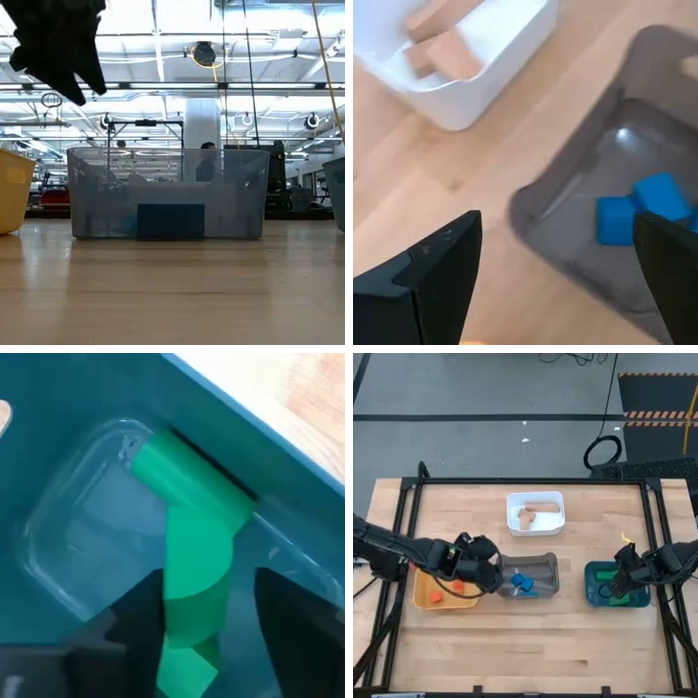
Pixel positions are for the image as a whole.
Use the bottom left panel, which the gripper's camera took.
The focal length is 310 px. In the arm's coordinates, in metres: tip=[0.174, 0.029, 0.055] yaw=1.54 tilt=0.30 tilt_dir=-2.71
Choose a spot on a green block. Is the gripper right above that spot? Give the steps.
Green block: pixel (197, 579)
Going straight down, the gripper lands at: (214, 548)
Error right in the image ≈ -0.002 m
Error up in the image ≈ 0.007 m, ignoring height (the point only appears below the landing spot because of the viewpoint)
Image right, in the arm's axes = (cos(yaw), sin(yaw)) = (cos(1.54), sin(1.54)) = (0.031, 1.000)
Image up, in the arm's axes = (-sin(yaw), cos(yaw)) = (-1.000, 0.031)
Move = error right × image right + error up × image up = -0.002 × (0.031, 1.000) + 0.007 × (-1.000, 0.031) = (-0.007, -0.002) m
New position = tip + move = (0.174, 0.029) + (-0.007, -0.002) = (0.167, 0.027) m
Length of the move = √((-0.007)² + (-0.002)²) = 0.007 m
Lined up (within 0.02 m)? 0.007 < 0.02, so yes
